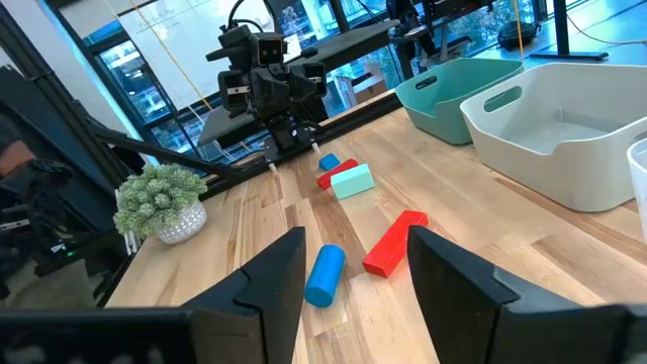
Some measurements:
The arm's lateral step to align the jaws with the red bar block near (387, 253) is 4.9 cm right.
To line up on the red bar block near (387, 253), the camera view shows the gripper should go down.
